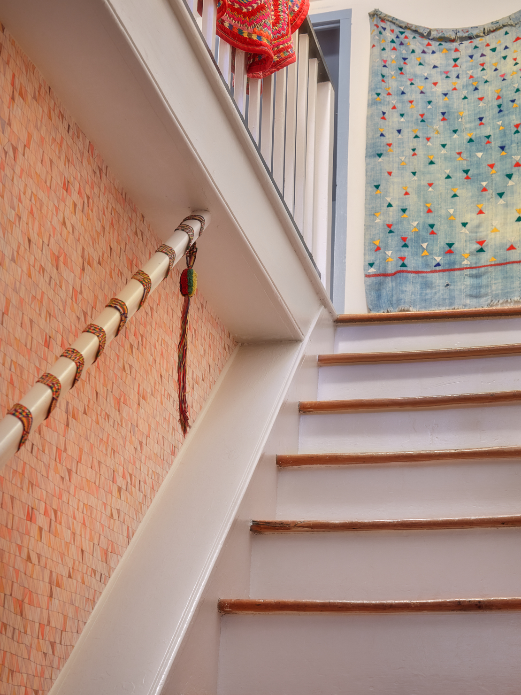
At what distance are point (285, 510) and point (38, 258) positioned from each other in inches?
33.9

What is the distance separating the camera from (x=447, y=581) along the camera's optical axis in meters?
1.32

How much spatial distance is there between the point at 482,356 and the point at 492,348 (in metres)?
0.04

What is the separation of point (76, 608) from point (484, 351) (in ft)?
4.23

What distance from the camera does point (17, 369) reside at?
3.17ft

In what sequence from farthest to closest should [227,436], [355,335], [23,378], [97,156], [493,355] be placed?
[355,335] > [493,355] > [227,436] > [97,156] > [23,378]

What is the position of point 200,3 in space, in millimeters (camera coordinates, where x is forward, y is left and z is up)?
(1695, 146, 832)

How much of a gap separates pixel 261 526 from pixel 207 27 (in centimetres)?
100

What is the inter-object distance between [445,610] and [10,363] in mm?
826

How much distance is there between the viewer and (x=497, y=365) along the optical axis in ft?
6.29

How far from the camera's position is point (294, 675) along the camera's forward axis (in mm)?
1203

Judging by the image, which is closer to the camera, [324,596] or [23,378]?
[23,378]

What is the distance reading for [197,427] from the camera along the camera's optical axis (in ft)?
5.26

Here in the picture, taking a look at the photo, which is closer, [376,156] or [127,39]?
[127,39]

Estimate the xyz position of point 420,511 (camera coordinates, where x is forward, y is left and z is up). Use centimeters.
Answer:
(150, -35, -35)

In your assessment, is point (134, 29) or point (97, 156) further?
point (97, 156)

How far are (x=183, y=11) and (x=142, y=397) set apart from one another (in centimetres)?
69

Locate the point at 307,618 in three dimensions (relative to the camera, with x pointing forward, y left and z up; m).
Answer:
(1.24, -0.08, -0.49)

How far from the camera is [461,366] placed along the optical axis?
1945 mm

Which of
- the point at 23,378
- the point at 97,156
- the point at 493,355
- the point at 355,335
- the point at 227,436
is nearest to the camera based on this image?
the point at 23,378

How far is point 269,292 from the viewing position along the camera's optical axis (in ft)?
5.30

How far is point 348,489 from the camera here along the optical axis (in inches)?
61.9

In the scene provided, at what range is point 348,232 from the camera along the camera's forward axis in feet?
9.86
